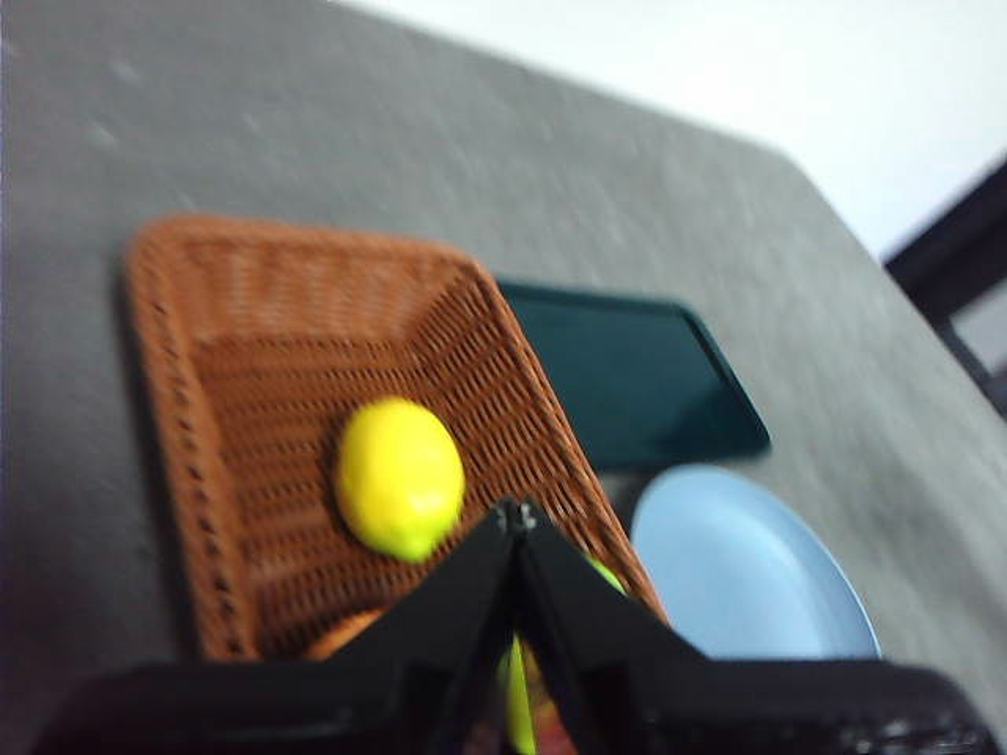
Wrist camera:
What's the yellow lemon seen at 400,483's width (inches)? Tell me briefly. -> 2.2 inches
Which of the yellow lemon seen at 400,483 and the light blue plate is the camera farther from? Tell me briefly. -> The light blue plate, by depth.
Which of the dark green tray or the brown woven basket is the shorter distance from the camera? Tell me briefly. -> Should be the brown woven basket.
